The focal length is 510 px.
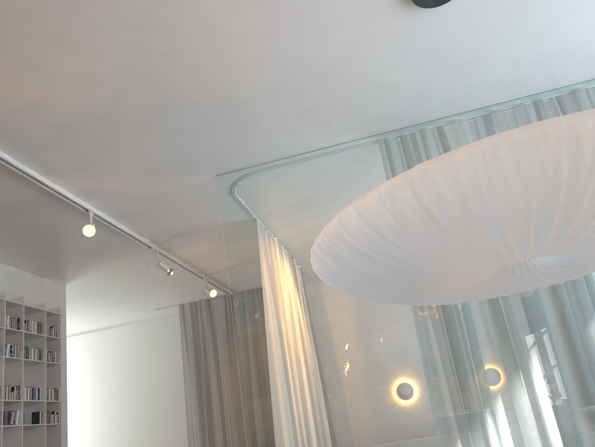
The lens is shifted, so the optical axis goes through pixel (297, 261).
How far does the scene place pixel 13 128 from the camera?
2.75 meters

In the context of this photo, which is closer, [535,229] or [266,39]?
[535,229]

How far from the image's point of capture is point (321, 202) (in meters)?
3.32

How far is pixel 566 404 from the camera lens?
270 centimetres

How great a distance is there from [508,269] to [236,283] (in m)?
1.83

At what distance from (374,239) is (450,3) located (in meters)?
1.50

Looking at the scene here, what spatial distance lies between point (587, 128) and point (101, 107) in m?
2.33

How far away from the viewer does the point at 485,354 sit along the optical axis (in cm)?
285

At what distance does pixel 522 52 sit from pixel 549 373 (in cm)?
173

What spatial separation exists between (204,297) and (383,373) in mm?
3904

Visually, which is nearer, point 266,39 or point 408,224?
point 408,224

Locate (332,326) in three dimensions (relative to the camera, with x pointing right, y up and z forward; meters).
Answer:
(0.21, -0.39, 3.09)

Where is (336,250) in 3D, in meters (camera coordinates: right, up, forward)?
(0.12, 0.04, 1.63)

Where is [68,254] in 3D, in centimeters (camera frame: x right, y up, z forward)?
(-201, 7, 450)

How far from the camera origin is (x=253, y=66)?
2563 mm

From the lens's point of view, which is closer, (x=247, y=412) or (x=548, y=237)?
(x=548, y=237)

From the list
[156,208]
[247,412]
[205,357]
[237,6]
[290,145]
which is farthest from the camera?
[205,357]

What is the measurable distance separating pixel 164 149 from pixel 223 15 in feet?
3.68

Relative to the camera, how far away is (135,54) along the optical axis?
7.77 feet

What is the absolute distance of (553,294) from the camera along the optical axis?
9.36ft

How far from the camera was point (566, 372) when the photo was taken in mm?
2736

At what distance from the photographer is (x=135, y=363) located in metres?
6.92

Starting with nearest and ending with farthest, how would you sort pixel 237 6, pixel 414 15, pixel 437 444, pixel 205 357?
1. pixel 237 6
2. pixel 414 15
3. pixel 437 444
4. pixel 205 357
